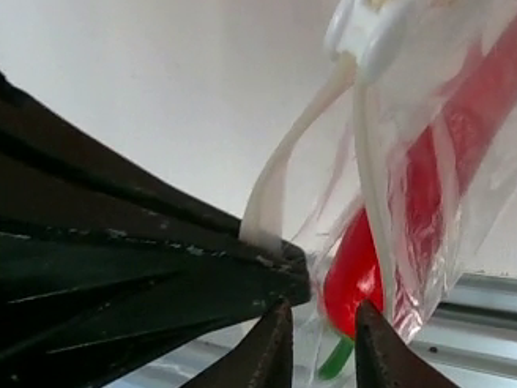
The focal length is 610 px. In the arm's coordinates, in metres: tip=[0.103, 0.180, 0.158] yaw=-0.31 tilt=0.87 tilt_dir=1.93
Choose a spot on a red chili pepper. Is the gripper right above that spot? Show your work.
Red chili pepper: at (497, 79)
Going straight down, the gripper lands at: (394, 285)
Error right in the image ≈ 0.001 m
Error up in the image ≈ 0.062 m
Image right, in the arm's axes = (cos(yaw), sin(yaw)) = (cos(-0.31), sin(-0.31)) = (0.952, -0.305)
Image up, in the arm's axes = (-sin(yaw), cos(yaw)) = (0.305, 0.952)
Move = error right · image right + error up · image up = 0.001 · (0.952, -0.305) + 0.062 · (0.305, 0.952) = (0.020, 0.059) m
New position = tip + move = (0.103, 0.180) + (0.020, 0.059) = (0.123, 0.239) m
Length of the move = √(0.020² + 0.059²) = 0.062 m
Lined up (within 0.02 m)? 0.062 ≥ 0.02, so no
